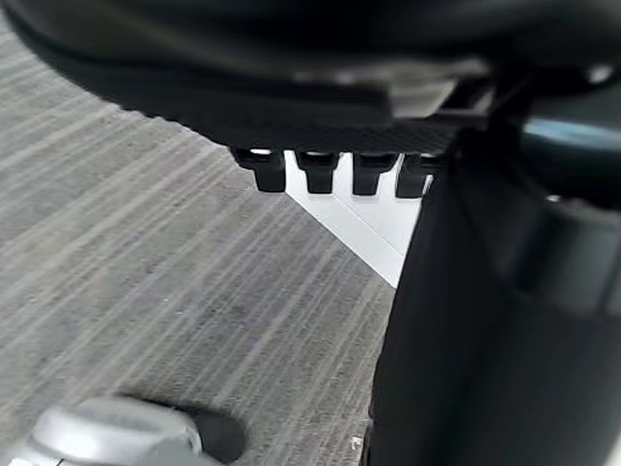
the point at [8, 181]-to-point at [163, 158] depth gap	11.8 cm
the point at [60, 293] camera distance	56.5 cm
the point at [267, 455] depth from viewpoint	58.1 cm
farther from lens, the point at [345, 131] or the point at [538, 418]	the point at [345, 131]
